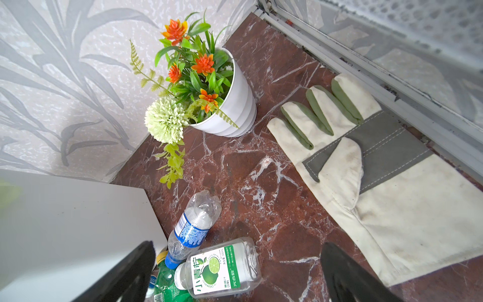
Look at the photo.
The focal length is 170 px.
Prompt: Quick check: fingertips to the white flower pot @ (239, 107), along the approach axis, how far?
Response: Approximately 20.9 cm.

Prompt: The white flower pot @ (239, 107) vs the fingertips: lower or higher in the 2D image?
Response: Higher.

